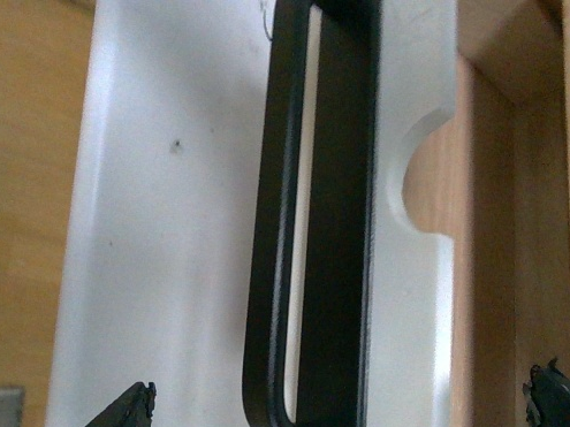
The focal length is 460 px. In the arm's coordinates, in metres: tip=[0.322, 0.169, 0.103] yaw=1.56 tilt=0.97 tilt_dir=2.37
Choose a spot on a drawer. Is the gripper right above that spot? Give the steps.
Drawer: at (167, 229)
Spot straight below the gripper: (28, 350)
Gap right in the image ≈ 0.077 m
Gap up in the image ≈ 0.078 m
Image right, in the arm's axes = (cos(yaw), sin(yaw)) = (cos(1.56), sin(1.56)) = (0.011, 1.000)
Image up, in the arm's axes = (-sin(yaw), cos(yaw)) = (-1.000, 0.011)
Move = gap right × image right + gap up × image up = 0.077 × (0.011, 1.000) + 0.078 × (-1.000, 0.011) = (-0.077, 0.078) m
Goal = tip + move = (0.322, 0.169) + (-0.077, 0.078) = (0.245, 0.247) m
Distance to move = √((-0.077)² + 0.078²) = 0.110 m
Lined up (within 0.02 m)? 0.110 ≥ 0.02, so no
